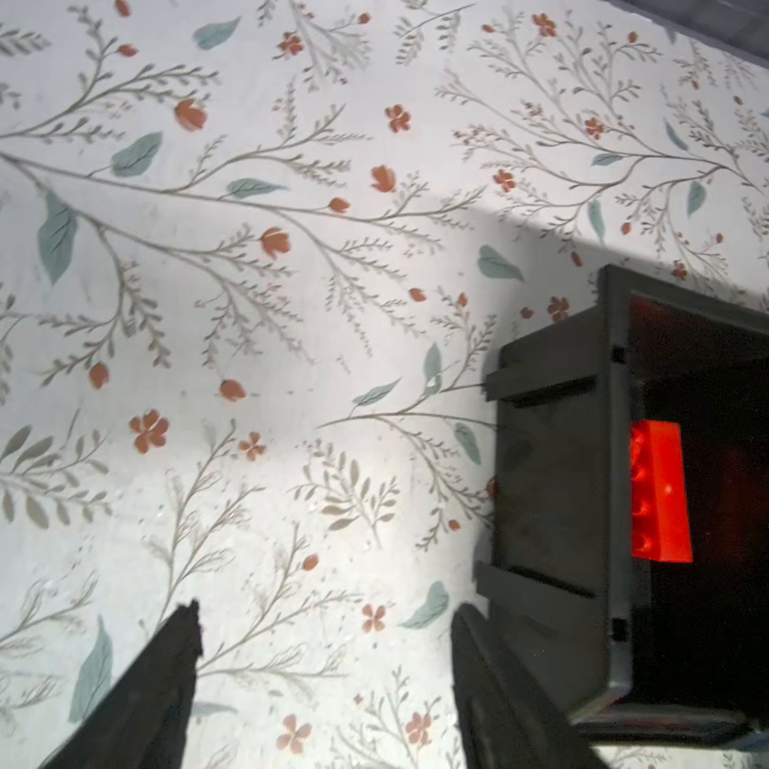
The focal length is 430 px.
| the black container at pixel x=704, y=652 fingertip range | 22.9cm. |
